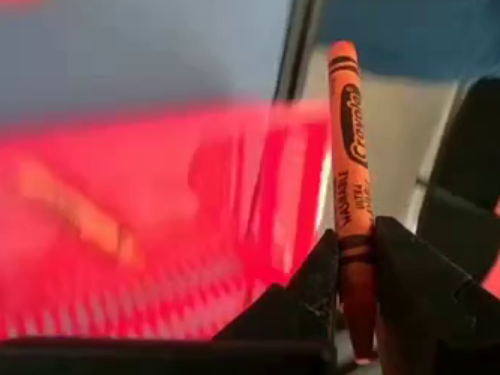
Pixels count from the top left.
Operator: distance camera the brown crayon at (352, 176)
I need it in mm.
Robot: 105 millimetres
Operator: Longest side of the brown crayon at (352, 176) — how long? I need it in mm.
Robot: 69 millimetres
